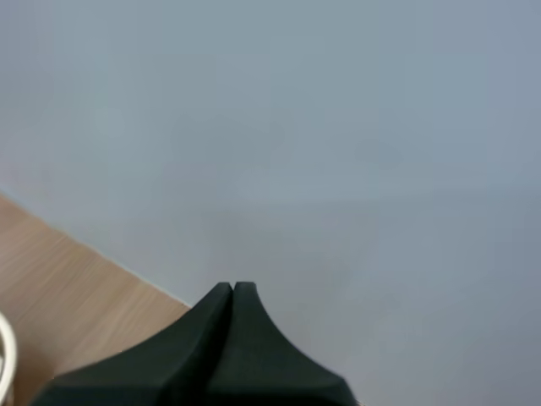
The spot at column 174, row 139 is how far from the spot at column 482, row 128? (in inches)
approx. 7.5 in
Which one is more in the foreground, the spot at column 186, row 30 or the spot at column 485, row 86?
the spot at column 485, row 86
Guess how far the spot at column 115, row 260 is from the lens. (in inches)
approx. 17.3 in
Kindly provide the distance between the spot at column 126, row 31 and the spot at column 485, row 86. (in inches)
approx. 7.8 in
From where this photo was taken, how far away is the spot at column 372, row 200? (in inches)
approx. 7.7 in
